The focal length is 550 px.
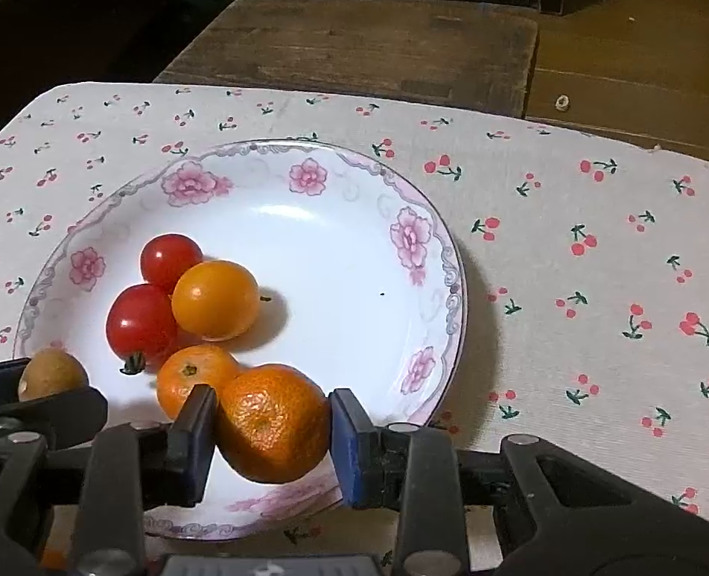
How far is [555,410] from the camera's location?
205 mm

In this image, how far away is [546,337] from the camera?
0.223 m

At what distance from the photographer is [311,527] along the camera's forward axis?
7.39 inches

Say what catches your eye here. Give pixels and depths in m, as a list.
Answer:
- dark wooden bench [360, 45]: 0.390 m

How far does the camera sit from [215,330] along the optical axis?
216 millimetres

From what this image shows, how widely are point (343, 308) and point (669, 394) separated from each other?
0.474ft

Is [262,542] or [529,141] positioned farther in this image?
[529,141]

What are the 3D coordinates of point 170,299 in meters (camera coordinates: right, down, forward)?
(-0.077, 0.005, 0.225)

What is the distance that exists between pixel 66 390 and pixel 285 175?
0.490ft

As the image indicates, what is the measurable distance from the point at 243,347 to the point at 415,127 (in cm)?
15.3

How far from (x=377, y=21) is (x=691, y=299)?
0.317 metres

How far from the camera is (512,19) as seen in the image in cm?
39.6

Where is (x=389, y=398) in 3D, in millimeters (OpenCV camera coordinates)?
(13, 40, 199)

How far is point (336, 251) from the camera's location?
0.251 metres

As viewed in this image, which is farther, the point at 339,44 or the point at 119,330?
the point at 339,44

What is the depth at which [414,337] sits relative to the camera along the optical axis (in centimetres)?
21.0

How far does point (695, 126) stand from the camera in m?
0.681

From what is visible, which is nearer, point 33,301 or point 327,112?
point 33,301
